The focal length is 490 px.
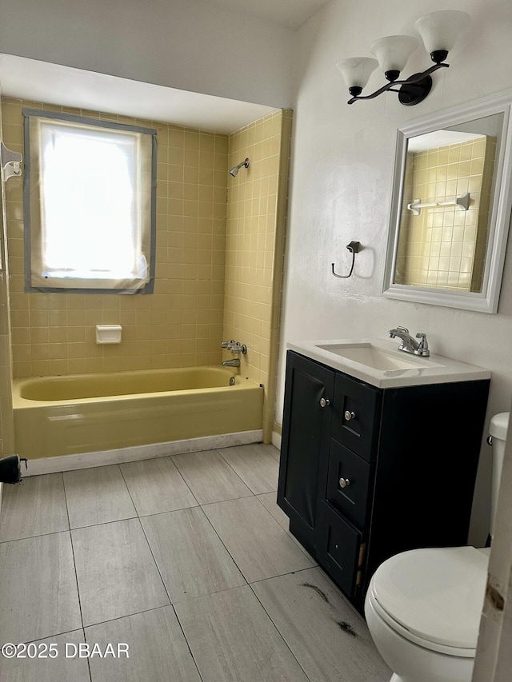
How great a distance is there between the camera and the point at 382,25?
7.61 feet

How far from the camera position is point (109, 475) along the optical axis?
2871 mm

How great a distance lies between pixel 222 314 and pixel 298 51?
77.3 inches

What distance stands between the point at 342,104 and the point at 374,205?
0.66 m

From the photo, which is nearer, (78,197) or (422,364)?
(422,364)

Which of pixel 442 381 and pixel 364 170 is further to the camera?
pixel 364 170

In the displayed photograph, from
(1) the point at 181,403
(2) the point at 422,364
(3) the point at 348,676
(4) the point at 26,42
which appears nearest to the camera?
(3) the point at 348,676

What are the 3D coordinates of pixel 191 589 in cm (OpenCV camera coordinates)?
(-26, 99, 194)

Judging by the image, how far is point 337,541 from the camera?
188cm

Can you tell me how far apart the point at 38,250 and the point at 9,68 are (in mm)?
1123

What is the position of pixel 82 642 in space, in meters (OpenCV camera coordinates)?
(-0.59, 1.03, 1.67)

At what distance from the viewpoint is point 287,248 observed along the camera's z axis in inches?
127

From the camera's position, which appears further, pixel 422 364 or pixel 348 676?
pixel 422 364

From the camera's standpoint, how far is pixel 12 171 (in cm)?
267

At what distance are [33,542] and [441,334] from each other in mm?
2007

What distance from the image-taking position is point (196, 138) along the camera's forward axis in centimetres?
371

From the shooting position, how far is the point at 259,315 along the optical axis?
3.45m

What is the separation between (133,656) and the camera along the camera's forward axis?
1.61 metres

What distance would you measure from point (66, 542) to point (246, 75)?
107 inches

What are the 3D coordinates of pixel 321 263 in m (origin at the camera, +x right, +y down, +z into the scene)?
(0.38, -0.45, 2.86)

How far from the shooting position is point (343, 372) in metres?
1.83

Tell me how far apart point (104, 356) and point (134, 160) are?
146 centimetres

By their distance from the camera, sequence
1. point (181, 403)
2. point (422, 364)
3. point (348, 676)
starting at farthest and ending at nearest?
point (181, 403), point (422, 364), point (348, 676)
